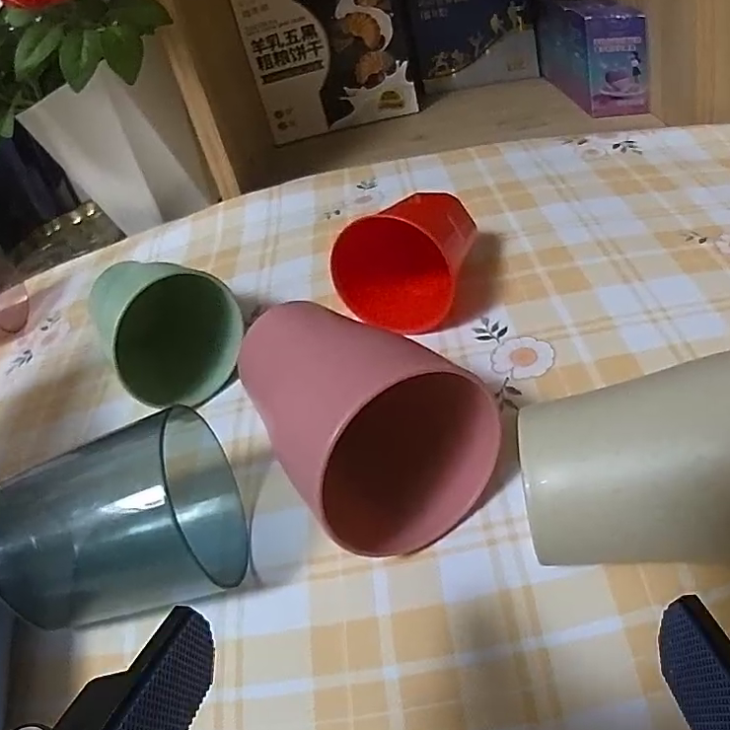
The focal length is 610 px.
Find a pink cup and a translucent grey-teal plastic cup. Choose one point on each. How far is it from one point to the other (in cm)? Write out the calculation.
Pink cup: pixel (383, 432), depth ≈ 24.2 cm
Translucent grey-teal plastic cup: pixel (125, 526), depth ≈ 17.8 cm
Offset across the image ≈ 8.5 cm
Depth offset = 24.2 − 17.8 = 6.4 cm
Distance = √(offset across the image² + depth offset²) = √(8.5² + 6.4²) = 10.6 cm
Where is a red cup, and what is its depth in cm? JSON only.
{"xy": [400, 258], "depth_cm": 30.6}
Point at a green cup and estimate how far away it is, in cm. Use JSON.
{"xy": [170, 325], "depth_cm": 30.2}
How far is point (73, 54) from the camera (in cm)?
30.3
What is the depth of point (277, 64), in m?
0.548
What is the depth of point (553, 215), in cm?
36.5
